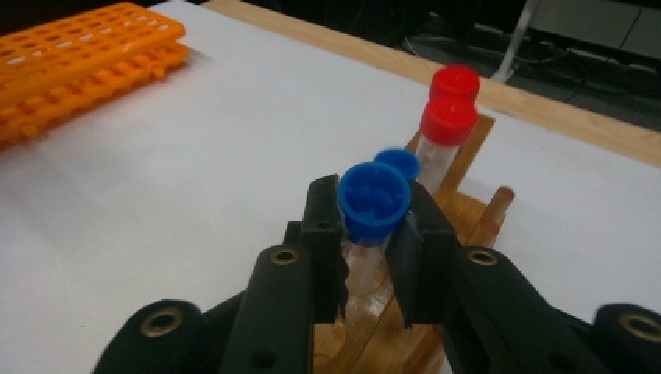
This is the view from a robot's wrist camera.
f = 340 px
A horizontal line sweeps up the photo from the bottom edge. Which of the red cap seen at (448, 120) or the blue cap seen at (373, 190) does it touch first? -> The blue cap.
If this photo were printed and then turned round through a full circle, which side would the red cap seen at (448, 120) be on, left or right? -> Right.
